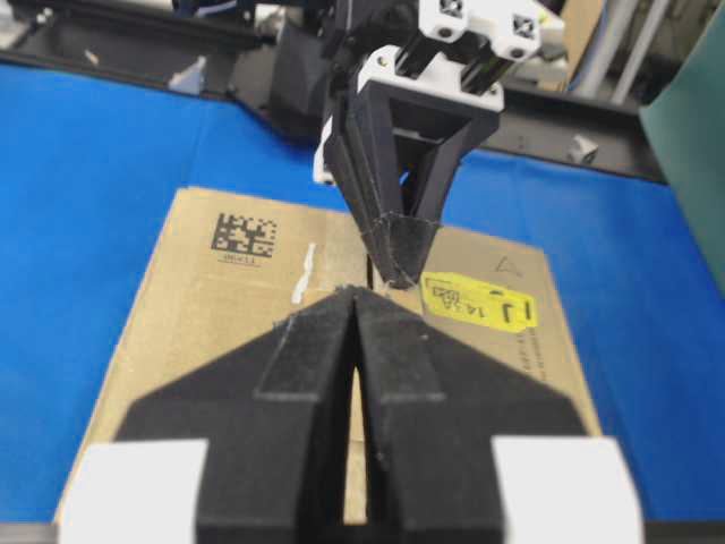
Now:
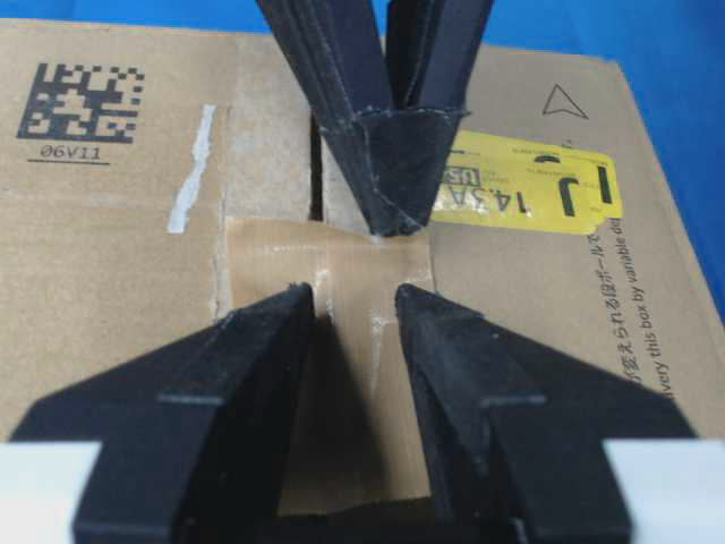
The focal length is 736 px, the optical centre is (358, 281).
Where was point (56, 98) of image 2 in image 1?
[230, 231]
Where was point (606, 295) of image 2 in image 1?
[524, 363]
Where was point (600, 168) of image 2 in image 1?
[526, 302]
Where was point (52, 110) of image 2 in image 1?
[228, 237]
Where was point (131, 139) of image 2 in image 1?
[271, 256]
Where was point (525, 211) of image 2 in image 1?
[482, 316]
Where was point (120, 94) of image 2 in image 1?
[264, 233]
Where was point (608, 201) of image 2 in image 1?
[529, 318]
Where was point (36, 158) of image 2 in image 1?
[221, 259]
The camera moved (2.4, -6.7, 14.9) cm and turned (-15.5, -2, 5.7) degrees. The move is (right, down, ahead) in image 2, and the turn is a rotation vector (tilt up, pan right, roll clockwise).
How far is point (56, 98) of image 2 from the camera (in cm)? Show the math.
Match in image 1: (230, 231)
Lens distortion: small
With the camera's turn undone = (230, 231) rotated by (15.5, 2, -5.7) degrees = (235, 36)
Disparity in x = 235 - 56 = 179 px
Pixels from centre = 235 - 358 = -123 px
Depth = (focal length * move right - pixels from centre * move ahead) / disparity = (736 * 2.4 - (-123) * 14.9) / 179 = (1766.4 - (-1832.7)) / 179 = 3599.1 / 179 = 20.1 cm
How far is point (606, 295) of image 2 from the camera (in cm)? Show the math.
Match in image 1: (524, 363)
Lens distortion: small
With the camera's turn undone = (524, 363) rotated by (15.5, 2, -5.7) degrees = (551, 144)
Disparity in y = 144 - 295 = -151 px
Pixels from centre = 144 - 281 = -137 px
Depth = (focal length * move down - pixels from centre * move ahead) / disparity = (736 * (-6.7) - (-137) * 14.9) / (-151) = (-4931.2 - (-2041.3)) / (-151) = -2889.9 / (-151) = 19.1 cm
